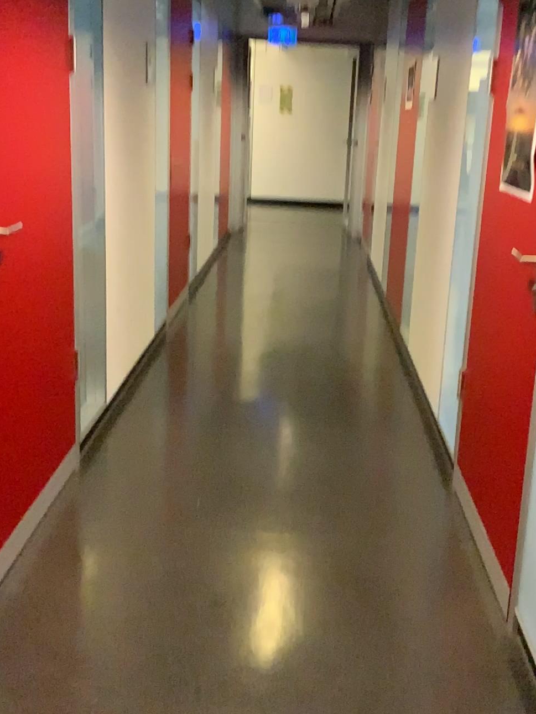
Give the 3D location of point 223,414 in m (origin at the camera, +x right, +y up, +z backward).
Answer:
(-0.21, -0.28, -4.26)

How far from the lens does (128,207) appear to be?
412 centimetres

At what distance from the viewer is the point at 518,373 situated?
2.70m

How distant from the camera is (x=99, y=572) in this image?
2.81m

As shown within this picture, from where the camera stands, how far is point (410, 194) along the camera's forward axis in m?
4.74

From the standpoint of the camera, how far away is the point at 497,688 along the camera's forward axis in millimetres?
2311

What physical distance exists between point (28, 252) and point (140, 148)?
5.46 feet

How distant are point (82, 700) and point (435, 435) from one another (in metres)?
2.18

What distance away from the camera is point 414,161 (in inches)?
185

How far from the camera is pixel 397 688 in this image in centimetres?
229

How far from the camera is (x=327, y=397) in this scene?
4.54 metres

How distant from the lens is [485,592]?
2.74 m

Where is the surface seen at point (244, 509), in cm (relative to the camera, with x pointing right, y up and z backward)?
(-9, -56, -328)

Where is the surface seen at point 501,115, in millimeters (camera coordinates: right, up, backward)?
(789, 814, -2931)

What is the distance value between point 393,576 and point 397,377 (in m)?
2.01

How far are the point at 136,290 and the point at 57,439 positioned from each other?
1335 millimetres

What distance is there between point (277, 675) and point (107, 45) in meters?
2.64
